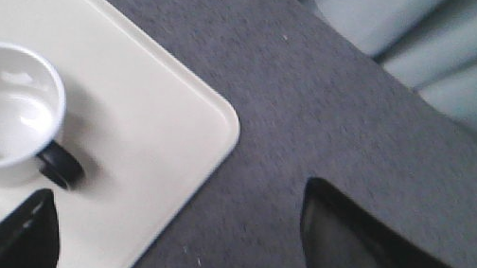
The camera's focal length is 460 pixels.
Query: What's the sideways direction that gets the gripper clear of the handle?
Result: Right.
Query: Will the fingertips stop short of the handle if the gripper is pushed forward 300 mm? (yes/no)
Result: No.
